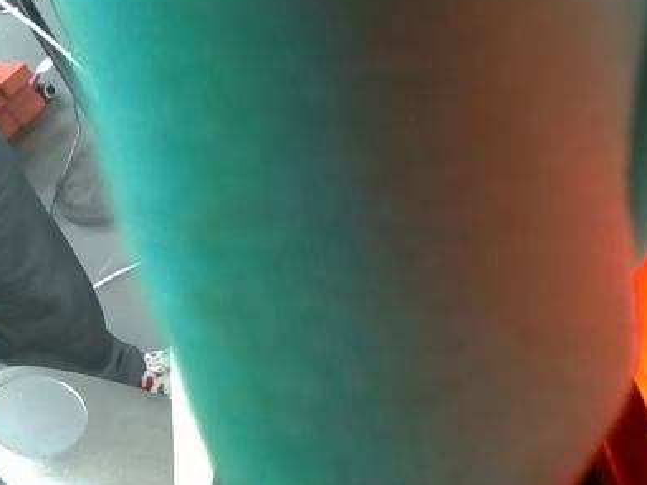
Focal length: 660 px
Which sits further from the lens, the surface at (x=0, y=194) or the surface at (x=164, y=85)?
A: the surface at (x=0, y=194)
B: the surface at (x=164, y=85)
A
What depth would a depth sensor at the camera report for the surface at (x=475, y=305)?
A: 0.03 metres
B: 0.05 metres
B
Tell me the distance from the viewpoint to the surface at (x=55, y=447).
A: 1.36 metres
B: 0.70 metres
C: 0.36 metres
C
